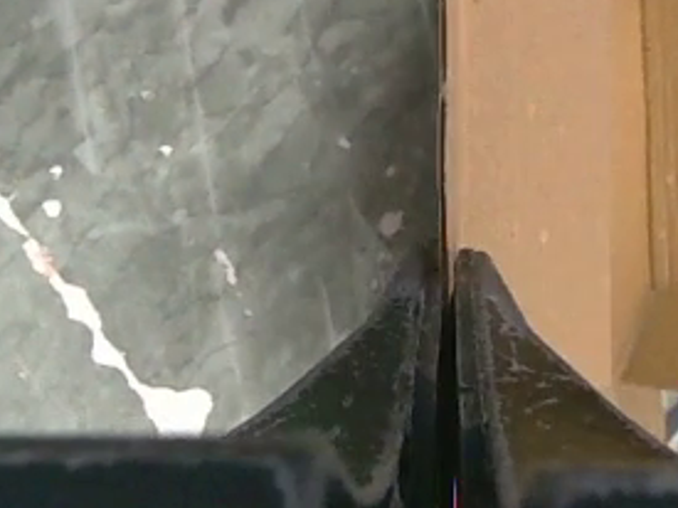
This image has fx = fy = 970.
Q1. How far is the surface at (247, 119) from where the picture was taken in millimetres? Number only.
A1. 263

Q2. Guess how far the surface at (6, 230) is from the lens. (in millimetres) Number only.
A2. 237

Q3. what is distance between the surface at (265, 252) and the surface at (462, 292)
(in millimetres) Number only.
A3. 152

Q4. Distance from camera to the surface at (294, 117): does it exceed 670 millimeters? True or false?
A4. false

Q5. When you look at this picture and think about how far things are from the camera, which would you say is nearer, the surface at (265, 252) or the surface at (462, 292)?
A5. surface at (462, 292)

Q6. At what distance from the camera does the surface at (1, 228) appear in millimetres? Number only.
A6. 236

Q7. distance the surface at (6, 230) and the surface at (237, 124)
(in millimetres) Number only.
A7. 63

